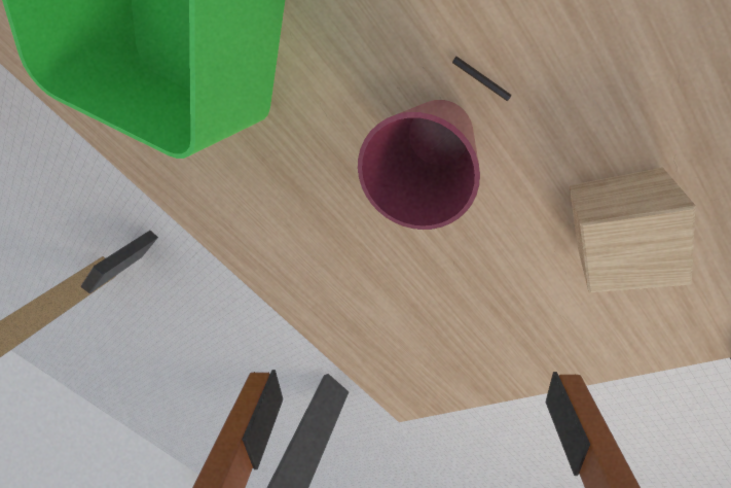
**To grab the driver bit, do I steer left or right? Answer in JSON.**
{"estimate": "right"}

**In the photo, does the surface at (652, 268) appear to the left of the hand? Answer in JSON.**
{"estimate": false}

**How far do the fingertips need to slide left or right to match up with the cup in mm? A rough figure will do. Answer in JSON. Positive means right.**
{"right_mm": 9}

**Fingertips: closer than 500 millimetres to the surface at (602, 65)? Answer in JSON.**
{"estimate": true}

**Relative to my fingertips, how far to the side is the surface at (320, 315) in mm? A rough figure will do. Answer in JSON. Count right as positive.**
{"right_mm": -110}

